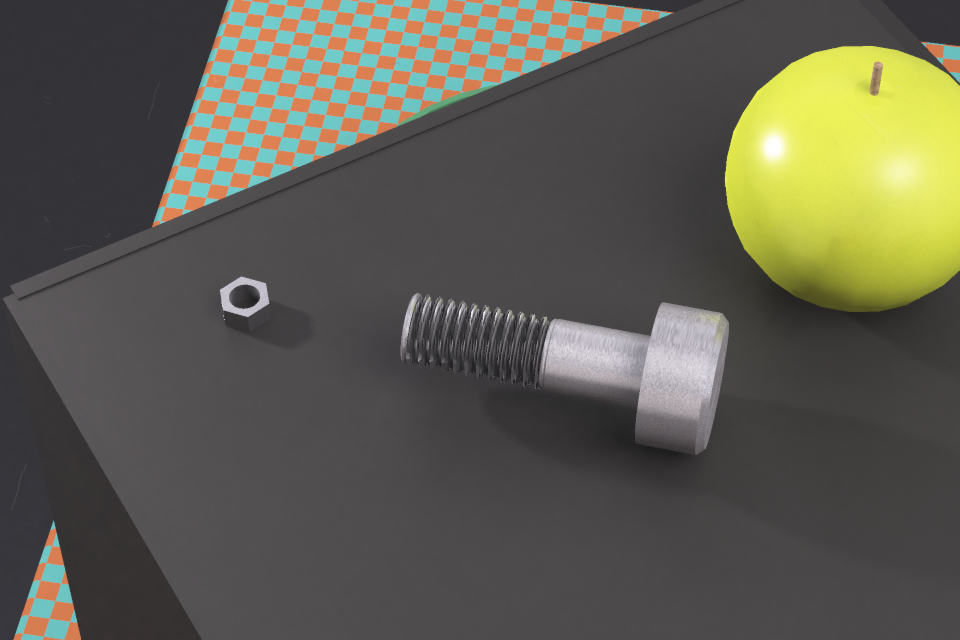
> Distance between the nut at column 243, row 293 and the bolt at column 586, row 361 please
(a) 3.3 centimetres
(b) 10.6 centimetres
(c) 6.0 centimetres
(b) 10.6 centimetres
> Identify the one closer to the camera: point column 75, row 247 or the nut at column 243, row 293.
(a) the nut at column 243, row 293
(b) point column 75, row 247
(a) the nut at column 243, row 293
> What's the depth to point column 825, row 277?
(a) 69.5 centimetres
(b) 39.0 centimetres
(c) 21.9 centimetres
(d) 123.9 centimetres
(a) 69.5 centimetres
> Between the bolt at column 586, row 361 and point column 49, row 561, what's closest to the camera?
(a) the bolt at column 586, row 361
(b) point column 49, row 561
(a) the bolt at column 586, row 361
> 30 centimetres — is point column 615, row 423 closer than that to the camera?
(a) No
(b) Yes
(a) No
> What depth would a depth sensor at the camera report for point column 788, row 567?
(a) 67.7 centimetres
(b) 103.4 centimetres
(a) 67.7 centimetres
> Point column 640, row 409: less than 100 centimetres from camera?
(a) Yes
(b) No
(a) Yes
